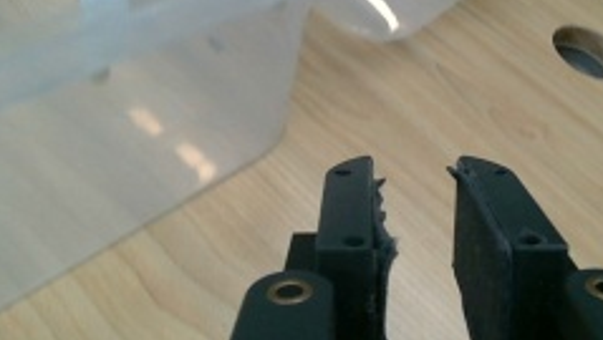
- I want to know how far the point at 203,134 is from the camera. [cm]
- 20.2 centimeters
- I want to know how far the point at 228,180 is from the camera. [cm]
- 23.4 centimeters
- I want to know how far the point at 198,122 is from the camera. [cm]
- 19.6 centimeters
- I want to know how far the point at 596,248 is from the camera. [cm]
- 23.6 centimeters
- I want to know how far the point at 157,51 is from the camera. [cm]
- 16.2 centimeters
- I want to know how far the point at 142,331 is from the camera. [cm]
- 19.4 centimeters
